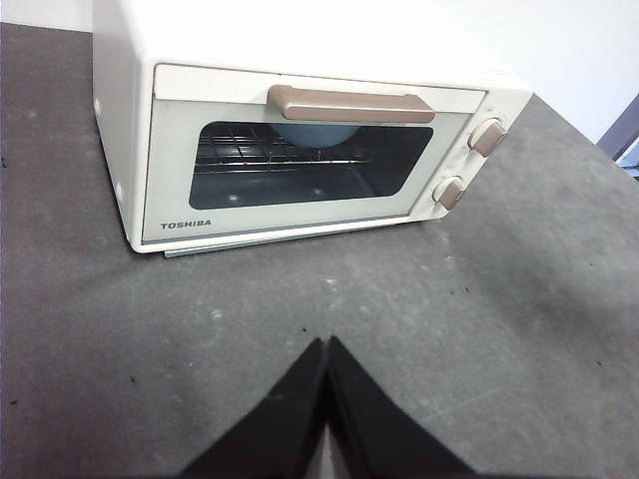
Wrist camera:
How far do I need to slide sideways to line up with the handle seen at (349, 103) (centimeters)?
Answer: 1.6 centimeters to the right
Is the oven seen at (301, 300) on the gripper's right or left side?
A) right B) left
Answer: B) left
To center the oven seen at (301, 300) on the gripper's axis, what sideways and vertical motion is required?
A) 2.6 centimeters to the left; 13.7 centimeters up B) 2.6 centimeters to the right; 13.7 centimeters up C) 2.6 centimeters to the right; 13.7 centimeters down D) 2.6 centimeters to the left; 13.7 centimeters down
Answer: D) 2.6 centimeters to the left; 13.7 centimeters down
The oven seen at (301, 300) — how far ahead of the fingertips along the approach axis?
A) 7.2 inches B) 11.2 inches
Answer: B) 11.2 inches
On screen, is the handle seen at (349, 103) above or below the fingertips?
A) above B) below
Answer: A) above
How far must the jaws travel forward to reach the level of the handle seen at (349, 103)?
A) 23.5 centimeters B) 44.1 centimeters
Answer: A) 23.5 centimeters
